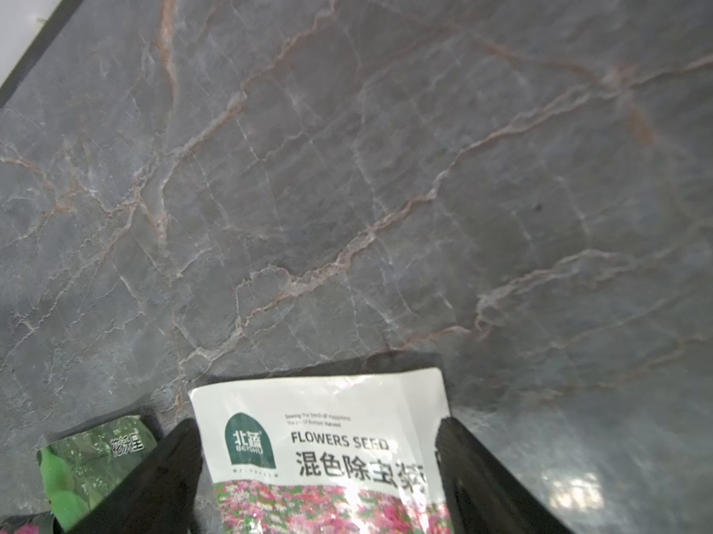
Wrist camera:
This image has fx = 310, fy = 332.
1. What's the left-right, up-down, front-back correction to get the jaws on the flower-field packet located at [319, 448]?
left: 0.1 cm, down: 2.9 cm, forward: 1.5 cm
